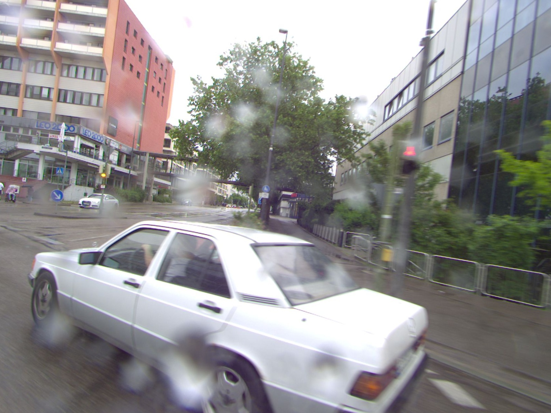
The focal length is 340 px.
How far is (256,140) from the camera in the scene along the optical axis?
22815 mm

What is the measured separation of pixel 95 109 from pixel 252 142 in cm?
3917

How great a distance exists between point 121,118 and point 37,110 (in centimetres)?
1136

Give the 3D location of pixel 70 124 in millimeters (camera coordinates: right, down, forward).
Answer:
(-30801, -11800, 51692)

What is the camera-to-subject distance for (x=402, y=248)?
6.66 meters

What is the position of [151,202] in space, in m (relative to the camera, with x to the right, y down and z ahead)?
(-22.54, -0.66, 62.00)

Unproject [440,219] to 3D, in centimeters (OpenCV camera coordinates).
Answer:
(530, 41, 1085)

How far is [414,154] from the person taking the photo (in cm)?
572

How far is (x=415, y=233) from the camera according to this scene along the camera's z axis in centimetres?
1109

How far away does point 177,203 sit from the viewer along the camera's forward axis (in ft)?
258

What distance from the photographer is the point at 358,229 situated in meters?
19.1

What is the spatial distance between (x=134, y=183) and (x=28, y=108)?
62.8 ft

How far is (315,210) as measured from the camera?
3505 centimetres

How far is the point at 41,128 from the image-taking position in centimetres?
4526

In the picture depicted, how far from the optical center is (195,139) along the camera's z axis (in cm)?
2666

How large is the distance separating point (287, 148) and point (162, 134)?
56.4 metres

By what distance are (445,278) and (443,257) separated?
133 centimetres

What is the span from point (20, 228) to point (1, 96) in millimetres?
54192

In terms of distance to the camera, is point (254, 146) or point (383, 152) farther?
point (254, 146)

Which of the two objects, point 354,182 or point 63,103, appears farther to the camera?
point 63,103

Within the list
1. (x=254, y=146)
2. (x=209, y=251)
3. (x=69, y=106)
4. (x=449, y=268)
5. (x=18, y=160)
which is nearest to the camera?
(x=209, y=251)

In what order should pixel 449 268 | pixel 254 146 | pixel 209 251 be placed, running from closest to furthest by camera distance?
pixel 209 251 < pixel 449 268 < pixel 254 146

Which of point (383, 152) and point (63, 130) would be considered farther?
point (63, 130)
